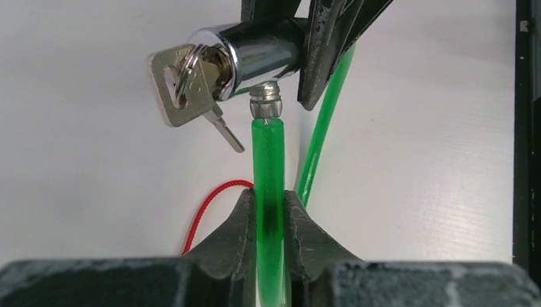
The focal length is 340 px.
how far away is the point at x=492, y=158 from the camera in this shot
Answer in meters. Roughly 0.324m.
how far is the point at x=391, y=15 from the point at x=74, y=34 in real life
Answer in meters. Roughly 0.391m.
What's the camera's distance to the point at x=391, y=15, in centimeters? Roughly 38.9cm.
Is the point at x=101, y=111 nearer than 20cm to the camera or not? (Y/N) N.
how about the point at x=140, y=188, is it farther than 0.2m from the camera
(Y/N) Y.
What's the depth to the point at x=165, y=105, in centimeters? Roughly 8.6cm.
